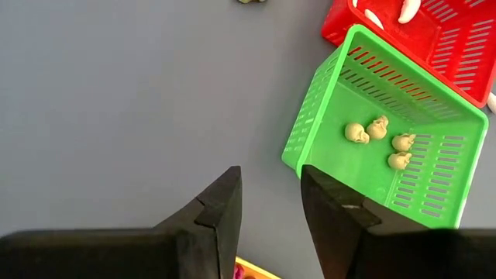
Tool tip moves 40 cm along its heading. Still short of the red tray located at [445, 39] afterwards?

Nope

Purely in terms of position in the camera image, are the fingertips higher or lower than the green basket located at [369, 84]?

Lower

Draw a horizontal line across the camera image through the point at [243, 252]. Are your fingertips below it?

Nope

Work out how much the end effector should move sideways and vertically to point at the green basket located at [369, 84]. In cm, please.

Right: 9.6 cm, up: 2.4 cm

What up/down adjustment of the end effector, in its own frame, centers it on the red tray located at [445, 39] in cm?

Up: 6.2 cm

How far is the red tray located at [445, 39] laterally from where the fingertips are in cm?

Right: 19.4 cm

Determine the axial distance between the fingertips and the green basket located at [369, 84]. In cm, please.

12.5 cm

